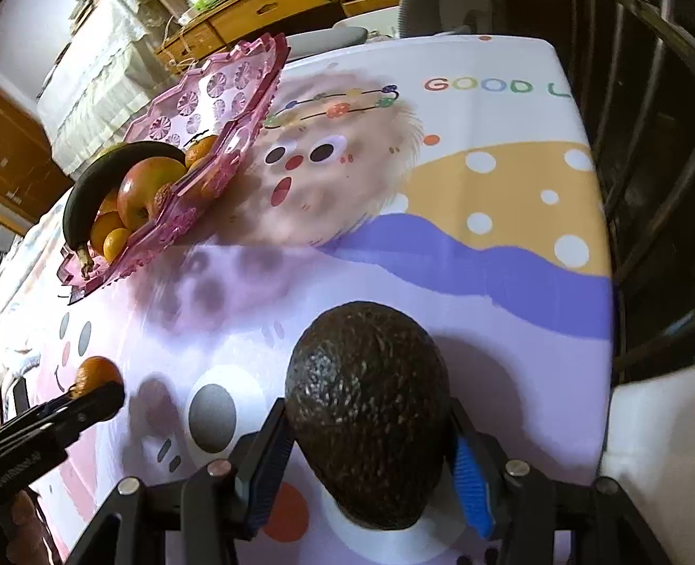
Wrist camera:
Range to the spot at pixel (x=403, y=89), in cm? It's 22.0 cm away.
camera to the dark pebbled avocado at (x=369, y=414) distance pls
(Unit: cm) 8.2 cm.
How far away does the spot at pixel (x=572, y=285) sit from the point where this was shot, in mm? The camera is 119 mm from the spot at pixel (x=572, y=285).
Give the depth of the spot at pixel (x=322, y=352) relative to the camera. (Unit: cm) Roughly 9.3 cm from the viewpoint.
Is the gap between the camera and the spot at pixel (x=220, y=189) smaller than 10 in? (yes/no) yes
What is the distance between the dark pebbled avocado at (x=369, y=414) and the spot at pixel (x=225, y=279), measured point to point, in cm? Looks like 15.1 cm.
